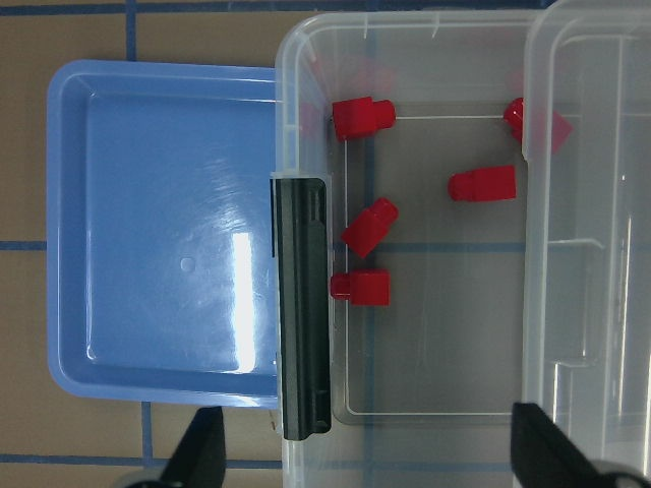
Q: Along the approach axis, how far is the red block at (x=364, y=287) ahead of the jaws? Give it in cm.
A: 28.4 cm
